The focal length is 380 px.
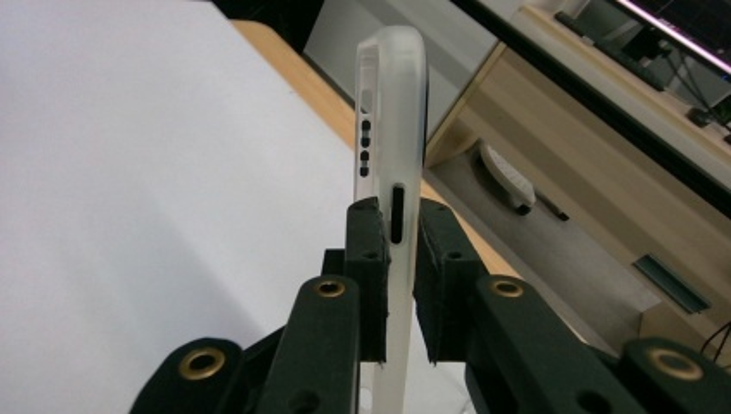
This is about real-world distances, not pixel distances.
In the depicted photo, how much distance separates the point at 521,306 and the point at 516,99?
4.456ft

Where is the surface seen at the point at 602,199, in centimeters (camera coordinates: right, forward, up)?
(76.5, 119.7, 2.4)

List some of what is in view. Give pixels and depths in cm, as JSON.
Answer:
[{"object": "case", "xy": [392, 104], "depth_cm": 8.4}]

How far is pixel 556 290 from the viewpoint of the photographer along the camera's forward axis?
152.2cm

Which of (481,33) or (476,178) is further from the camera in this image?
(476,178)

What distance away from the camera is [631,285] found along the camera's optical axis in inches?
72.74

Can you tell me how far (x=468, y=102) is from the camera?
54.61 inches

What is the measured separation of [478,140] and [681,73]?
841 mm

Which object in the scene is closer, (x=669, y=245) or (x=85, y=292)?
(x=85, y=292)

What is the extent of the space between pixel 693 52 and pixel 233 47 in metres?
1.532

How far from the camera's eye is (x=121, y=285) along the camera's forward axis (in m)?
0.221

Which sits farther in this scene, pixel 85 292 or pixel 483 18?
pixel 483 18

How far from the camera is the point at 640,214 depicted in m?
1.141

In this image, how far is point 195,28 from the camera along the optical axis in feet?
1.470

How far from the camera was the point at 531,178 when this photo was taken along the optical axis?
1322 mm

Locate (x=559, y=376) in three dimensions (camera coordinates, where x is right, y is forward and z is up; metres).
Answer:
(0.026, 0.050, -0.023)

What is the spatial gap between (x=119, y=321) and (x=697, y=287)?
1.447 meters

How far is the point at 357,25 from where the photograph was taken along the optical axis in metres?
1.538
